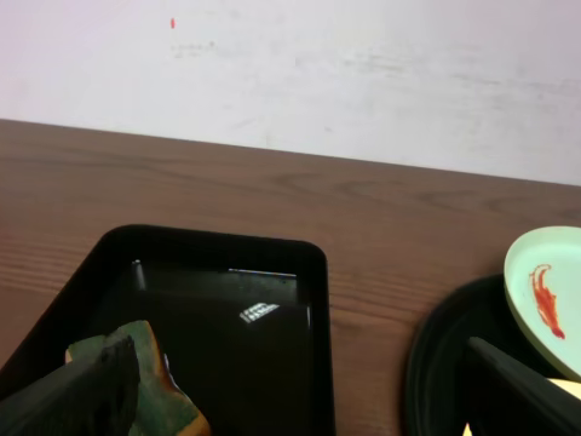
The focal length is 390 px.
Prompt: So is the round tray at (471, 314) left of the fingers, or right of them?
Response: right

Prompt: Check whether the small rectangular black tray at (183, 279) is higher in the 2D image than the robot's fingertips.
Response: yes

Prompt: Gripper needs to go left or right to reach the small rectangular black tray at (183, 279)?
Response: left

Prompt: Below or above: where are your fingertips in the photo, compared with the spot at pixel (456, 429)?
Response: above

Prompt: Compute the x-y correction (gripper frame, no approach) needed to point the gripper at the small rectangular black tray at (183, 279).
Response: left by 101 mm and down by 127 mm

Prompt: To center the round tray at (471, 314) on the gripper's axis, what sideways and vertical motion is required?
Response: right by 148 mm and down by 149 mm

